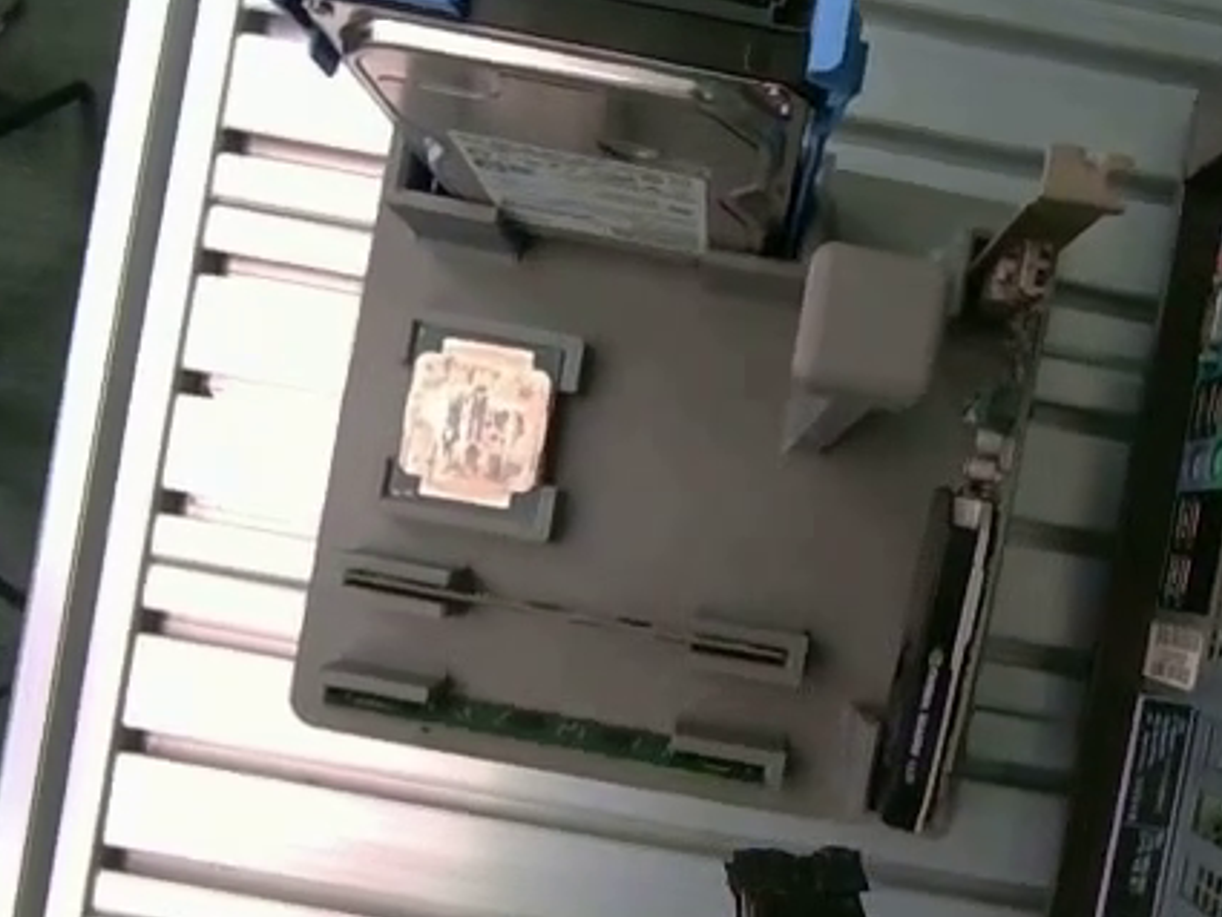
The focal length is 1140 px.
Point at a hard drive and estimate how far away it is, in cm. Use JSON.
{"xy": [593, 93], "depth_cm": 22.5}
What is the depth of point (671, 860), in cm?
37.3
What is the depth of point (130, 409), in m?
0.37
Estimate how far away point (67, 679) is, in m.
0.37
